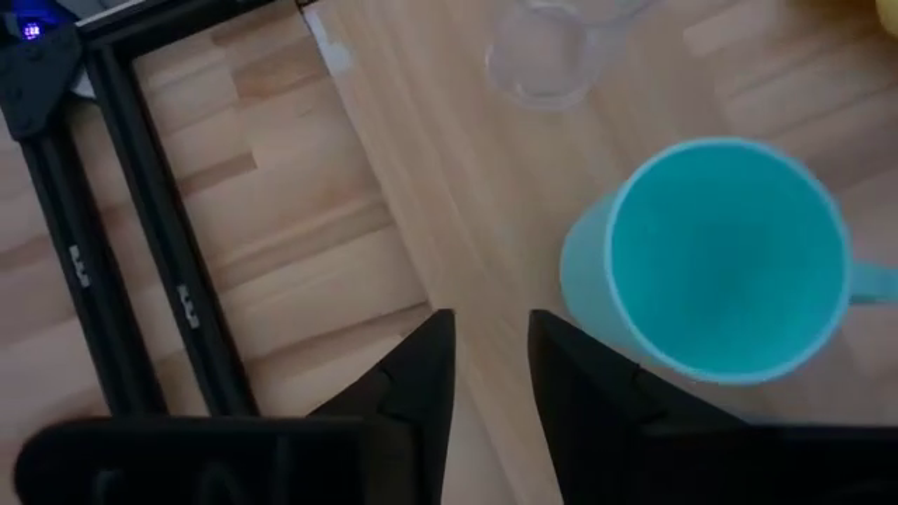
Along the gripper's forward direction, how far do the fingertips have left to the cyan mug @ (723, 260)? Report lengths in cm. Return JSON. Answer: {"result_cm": 11.3}
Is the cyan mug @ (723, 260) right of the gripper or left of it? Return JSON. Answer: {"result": "right"}
